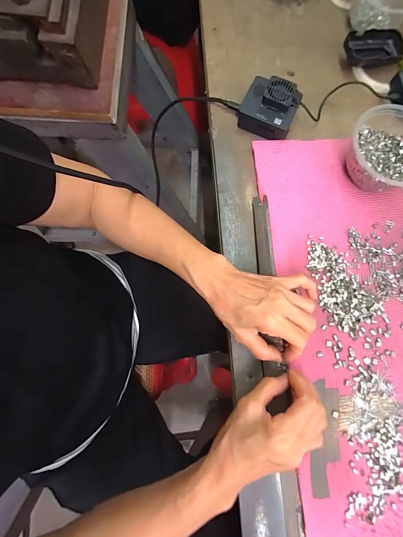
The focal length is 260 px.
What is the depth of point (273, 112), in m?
0.360
